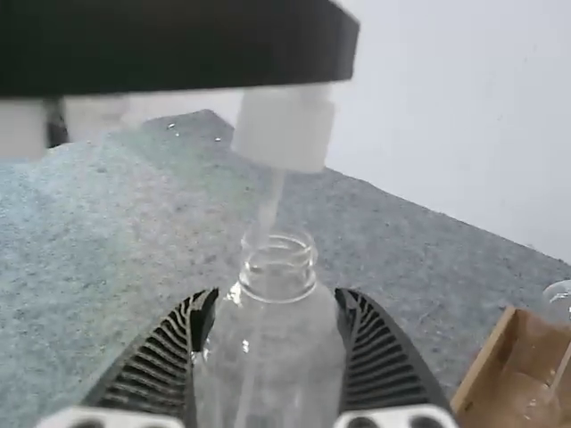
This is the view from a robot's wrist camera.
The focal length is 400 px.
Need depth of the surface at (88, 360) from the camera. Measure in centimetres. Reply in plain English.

The depth of the surface at (88, 360) is 31.1 centimetres.

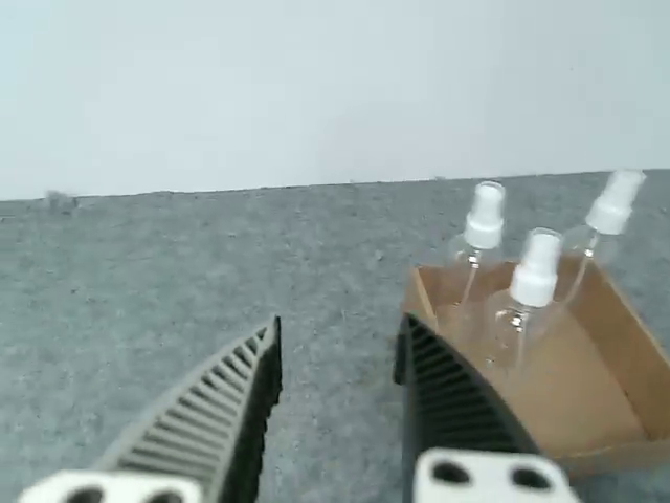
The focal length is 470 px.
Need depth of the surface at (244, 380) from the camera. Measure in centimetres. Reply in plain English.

The depth of the surface at (244, 380) is 9.3 centimetres.

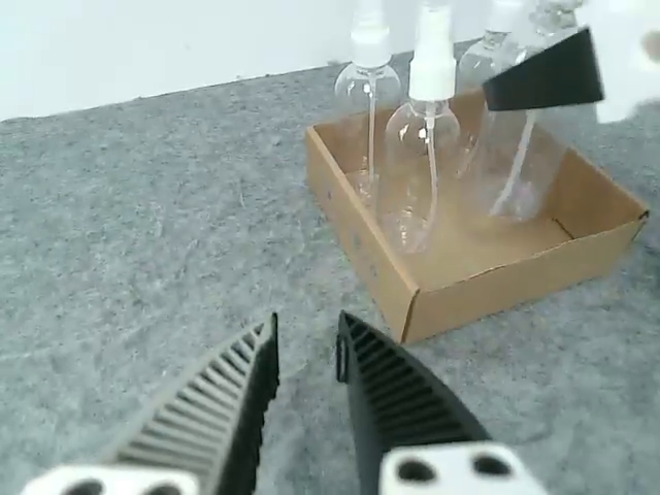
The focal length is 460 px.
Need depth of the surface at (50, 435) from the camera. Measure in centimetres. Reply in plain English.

The depth of the surface at (50, 435) is 22.5 centimetres.

